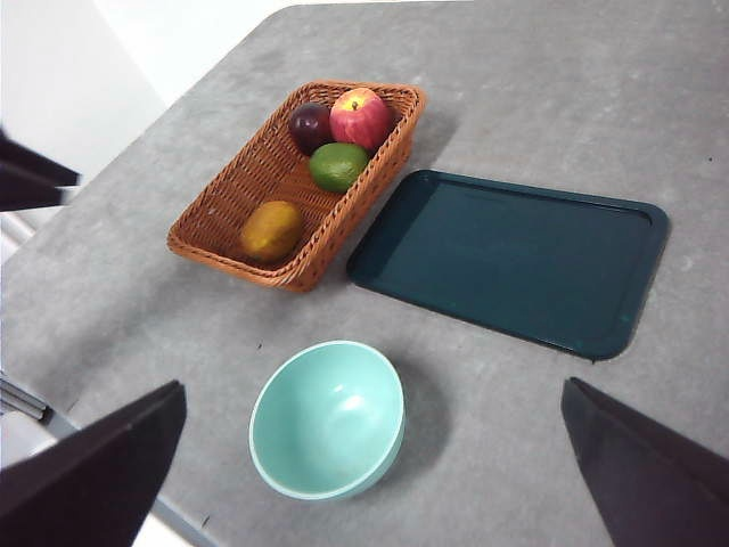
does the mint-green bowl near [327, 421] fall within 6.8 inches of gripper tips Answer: No
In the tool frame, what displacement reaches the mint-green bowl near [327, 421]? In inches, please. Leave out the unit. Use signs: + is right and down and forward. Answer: (-1.5, 7.7, 9.7)
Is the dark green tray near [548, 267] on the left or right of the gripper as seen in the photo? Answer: right
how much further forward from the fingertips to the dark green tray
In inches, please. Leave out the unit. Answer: 12.6
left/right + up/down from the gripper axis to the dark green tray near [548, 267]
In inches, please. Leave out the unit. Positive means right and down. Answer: (6.0, 3.5)
